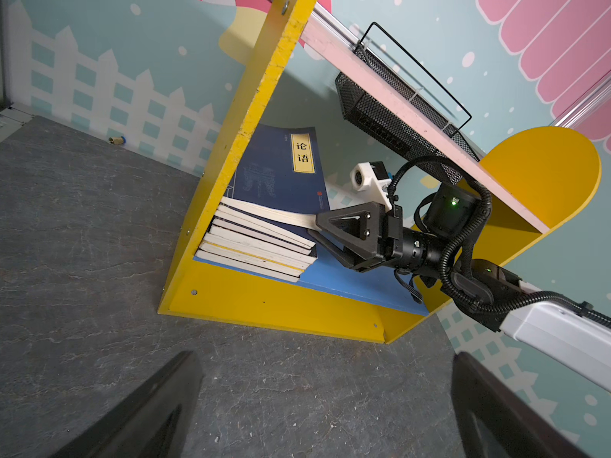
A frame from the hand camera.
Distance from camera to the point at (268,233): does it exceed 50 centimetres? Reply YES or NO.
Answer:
NO
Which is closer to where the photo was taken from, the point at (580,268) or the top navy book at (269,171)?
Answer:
the top navy book at (269,171)
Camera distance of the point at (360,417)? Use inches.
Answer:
18.5 inches
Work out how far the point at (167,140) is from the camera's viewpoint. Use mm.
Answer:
617 millimetres
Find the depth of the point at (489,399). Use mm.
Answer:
70 millimetres
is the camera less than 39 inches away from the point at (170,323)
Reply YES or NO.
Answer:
YES
